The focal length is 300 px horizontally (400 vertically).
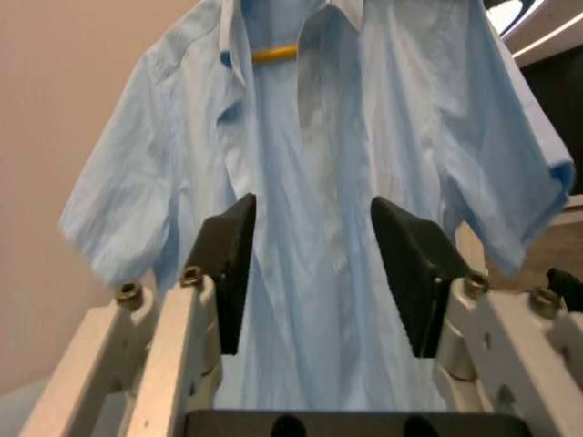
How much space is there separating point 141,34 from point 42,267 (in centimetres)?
40.7

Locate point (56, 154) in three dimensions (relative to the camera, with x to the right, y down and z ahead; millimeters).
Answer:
(-416, -89, 521)

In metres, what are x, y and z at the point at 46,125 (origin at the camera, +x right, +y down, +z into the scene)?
(-0.424, -0.126, 0.512)

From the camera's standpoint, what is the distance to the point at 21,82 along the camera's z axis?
1.593 ft

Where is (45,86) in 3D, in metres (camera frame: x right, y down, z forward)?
(-0.425, -0.175, 0.509)

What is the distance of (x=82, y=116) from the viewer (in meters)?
0.554

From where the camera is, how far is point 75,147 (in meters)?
0.543

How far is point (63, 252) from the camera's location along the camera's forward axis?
52.4 cm

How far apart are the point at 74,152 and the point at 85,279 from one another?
0.177 metres

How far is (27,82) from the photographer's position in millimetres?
492

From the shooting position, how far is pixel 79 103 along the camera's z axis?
0.550m

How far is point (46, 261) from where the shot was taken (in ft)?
1.656

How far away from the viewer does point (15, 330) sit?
1.544ft

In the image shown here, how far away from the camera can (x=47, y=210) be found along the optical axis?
1.671 ft

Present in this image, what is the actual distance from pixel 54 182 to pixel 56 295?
0.489 ft
